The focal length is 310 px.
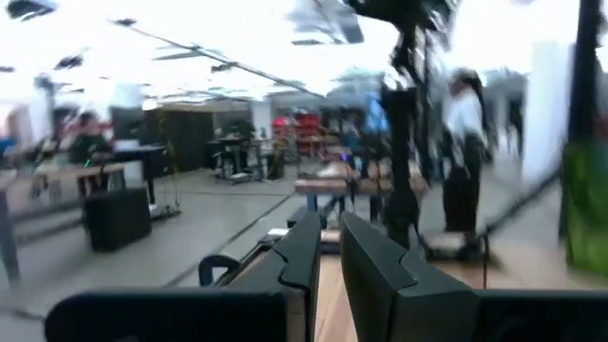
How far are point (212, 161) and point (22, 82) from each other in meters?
2.699

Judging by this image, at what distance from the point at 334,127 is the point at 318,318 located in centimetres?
456.8

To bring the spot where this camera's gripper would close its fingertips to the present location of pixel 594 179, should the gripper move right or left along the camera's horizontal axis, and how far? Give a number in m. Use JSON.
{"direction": "right", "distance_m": 0.332}

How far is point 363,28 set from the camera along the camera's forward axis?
4560 millimetres

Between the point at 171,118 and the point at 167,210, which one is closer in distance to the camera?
the point at 167,210

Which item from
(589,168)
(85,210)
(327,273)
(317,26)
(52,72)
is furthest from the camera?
(317,26)

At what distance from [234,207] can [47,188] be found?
2.106 metres

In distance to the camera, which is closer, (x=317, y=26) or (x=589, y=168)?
(x=589, y=168)

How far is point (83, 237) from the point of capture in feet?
11.447

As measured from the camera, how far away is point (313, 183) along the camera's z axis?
1.869 metres

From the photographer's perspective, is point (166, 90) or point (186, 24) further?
point (166, 90)

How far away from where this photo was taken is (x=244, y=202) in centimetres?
460.2

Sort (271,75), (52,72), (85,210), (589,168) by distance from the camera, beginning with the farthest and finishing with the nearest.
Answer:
(271,75)
(52,72)
(85,210)
(589,168)

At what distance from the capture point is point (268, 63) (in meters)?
5.022

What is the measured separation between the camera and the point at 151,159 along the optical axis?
4074mm

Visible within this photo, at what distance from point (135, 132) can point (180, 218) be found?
1279mm

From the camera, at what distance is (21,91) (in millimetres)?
3652

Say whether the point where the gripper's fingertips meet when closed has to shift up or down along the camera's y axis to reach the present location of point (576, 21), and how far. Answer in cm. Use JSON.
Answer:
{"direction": "up", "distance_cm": 31.9}

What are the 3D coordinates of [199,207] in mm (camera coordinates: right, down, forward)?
(-1567, 497, 4486)

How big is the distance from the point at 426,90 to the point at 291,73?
15.052 feet

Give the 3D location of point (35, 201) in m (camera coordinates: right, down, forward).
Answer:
(-2.663, 0.279, 2.991)

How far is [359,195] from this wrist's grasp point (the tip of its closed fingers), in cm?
171.1

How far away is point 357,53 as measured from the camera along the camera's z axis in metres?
4.662

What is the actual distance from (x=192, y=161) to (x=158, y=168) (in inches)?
41.26

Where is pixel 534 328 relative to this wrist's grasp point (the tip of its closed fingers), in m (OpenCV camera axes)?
(0.017, 0.000, -0.073)

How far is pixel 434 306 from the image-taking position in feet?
0.148

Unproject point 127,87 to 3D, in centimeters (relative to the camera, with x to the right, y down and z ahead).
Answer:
(-254.8, -122.3, 435.3)
